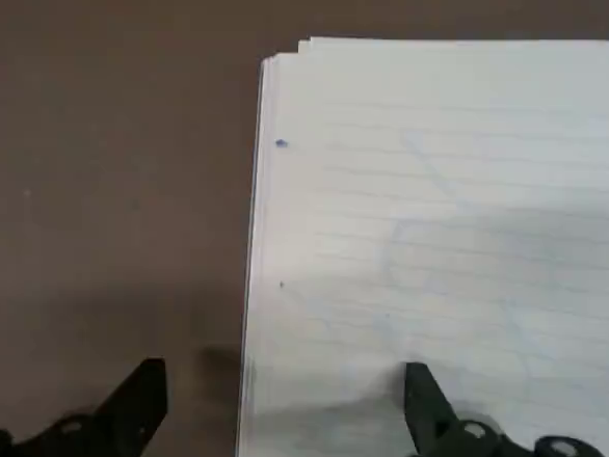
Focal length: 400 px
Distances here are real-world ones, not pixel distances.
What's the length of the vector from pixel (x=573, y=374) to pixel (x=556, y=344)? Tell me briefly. Close to 0.011 m.
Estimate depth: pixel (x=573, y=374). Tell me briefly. Looks like 0.133 m.
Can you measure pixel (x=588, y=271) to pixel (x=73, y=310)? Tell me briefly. That's roughly 0.196 m.
